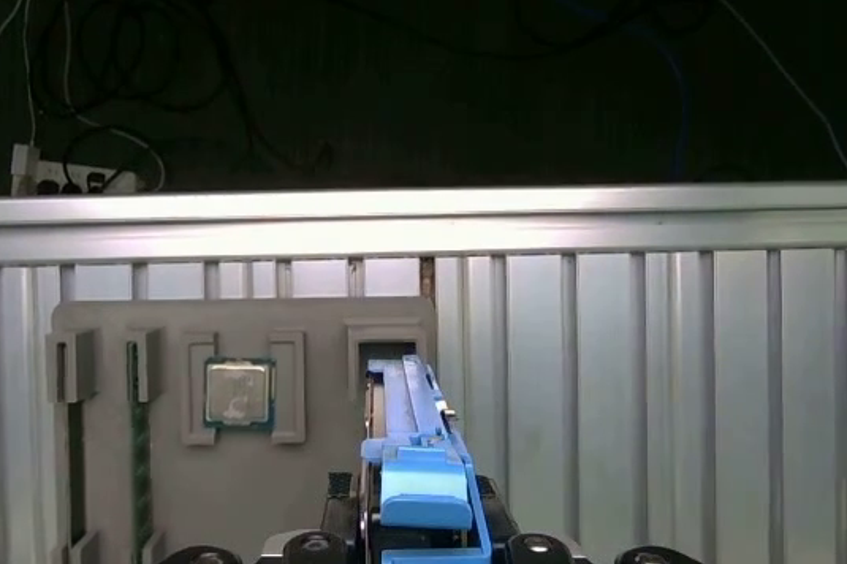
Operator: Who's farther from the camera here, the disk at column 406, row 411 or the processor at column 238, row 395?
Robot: processor
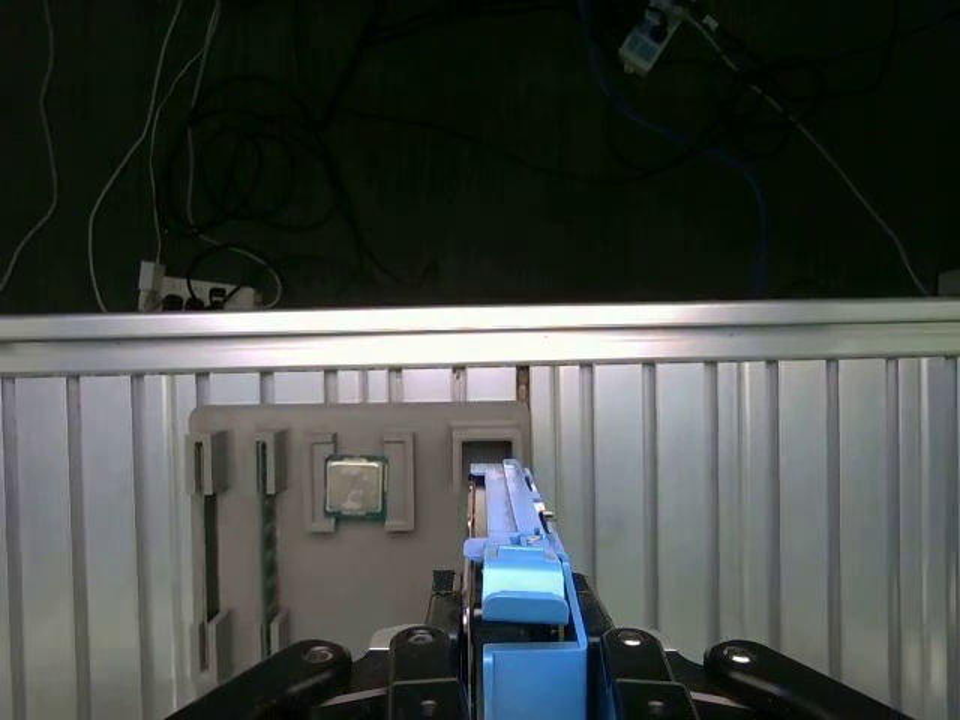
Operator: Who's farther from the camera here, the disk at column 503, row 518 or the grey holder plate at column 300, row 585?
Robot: grey holder plate
